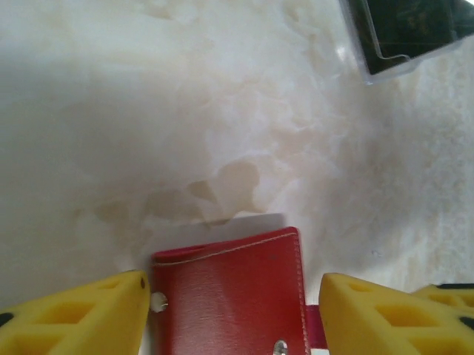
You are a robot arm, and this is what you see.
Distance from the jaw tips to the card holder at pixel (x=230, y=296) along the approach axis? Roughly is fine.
0.01 meters
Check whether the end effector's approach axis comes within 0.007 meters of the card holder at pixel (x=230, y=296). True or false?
False
